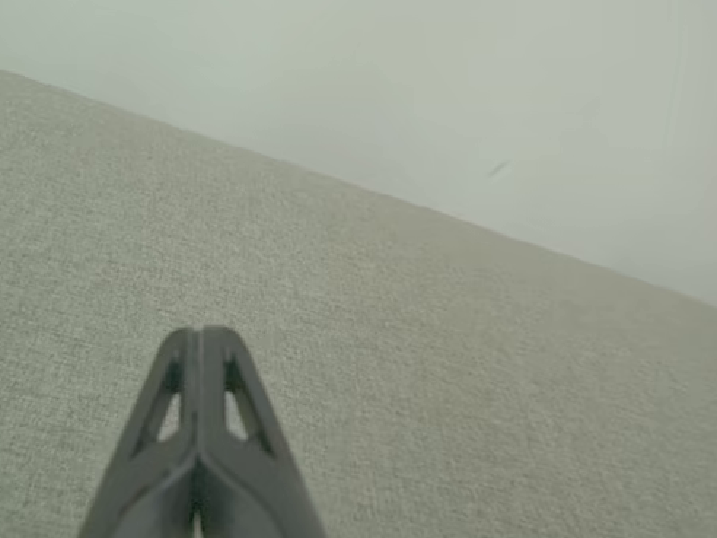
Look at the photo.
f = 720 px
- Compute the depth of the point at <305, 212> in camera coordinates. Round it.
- 37 cm
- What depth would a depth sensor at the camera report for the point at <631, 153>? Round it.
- 68 cm
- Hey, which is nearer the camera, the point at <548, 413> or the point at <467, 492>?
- the point at <467, 492>
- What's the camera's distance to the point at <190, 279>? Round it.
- 27 cm
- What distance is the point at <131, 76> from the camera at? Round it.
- 56 cm
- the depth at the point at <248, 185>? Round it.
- 37 cm
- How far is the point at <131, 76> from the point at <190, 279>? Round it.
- 35 cm
